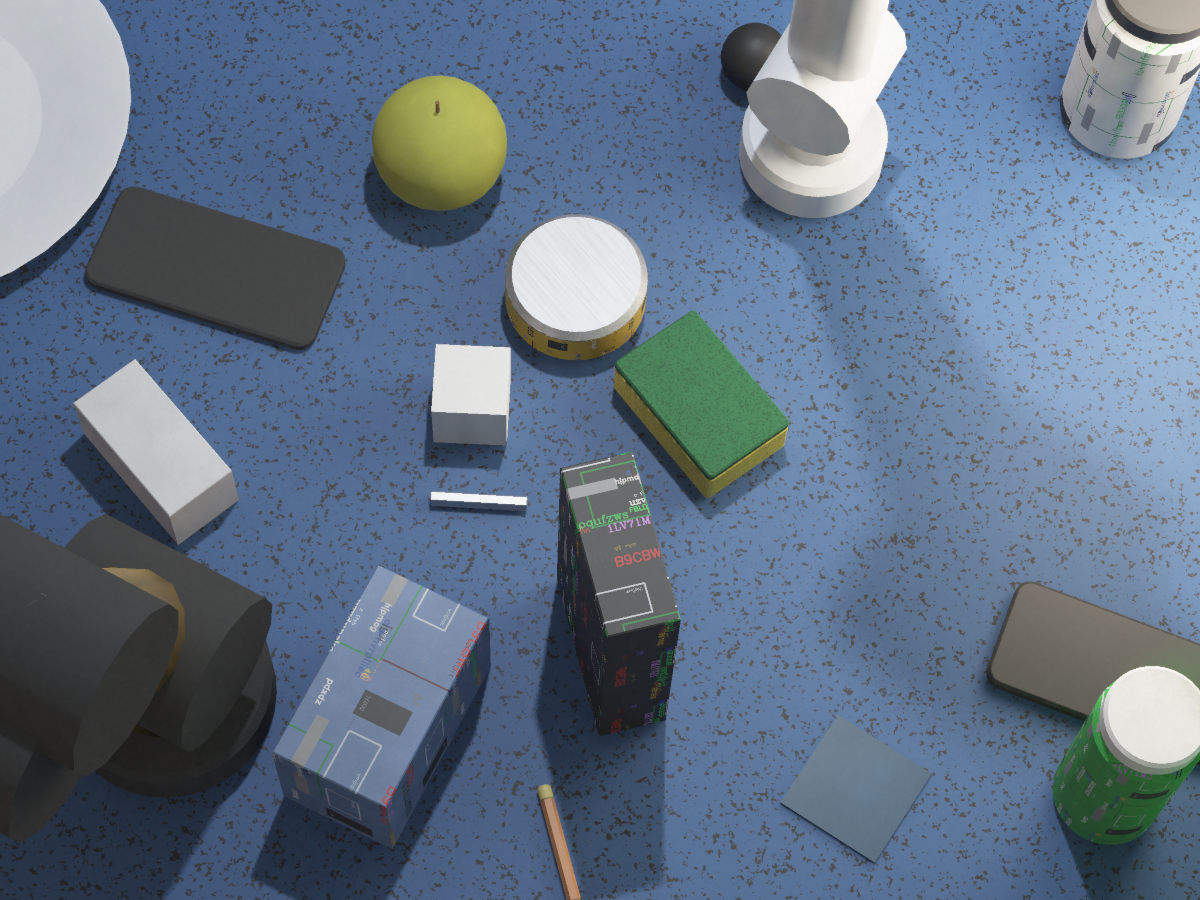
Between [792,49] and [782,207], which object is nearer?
[792,49]

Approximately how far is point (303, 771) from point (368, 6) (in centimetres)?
53.4

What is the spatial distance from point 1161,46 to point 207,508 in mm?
615

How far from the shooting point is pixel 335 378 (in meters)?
1.638

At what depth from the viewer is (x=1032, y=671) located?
1.566 m

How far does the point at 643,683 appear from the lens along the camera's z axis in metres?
1.485

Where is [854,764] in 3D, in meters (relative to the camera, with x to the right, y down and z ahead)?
(0.144, 0.177, 1.547)

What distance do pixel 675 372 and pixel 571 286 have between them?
0.082 m

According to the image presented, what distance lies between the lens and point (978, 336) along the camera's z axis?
1.661 m

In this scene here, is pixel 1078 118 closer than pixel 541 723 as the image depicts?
No

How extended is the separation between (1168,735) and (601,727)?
1.043ft

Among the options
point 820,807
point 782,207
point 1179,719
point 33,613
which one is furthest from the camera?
point 782,207

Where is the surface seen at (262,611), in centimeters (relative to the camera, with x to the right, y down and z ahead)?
(-17.9, 8.6, 145.4)

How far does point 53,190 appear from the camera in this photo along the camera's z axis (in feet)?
5.481

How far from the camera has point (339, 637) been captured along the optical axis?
4.875 feet

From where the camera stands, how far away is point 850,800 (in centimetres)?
153.9

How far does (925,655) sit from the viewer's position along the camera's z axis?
1577mm
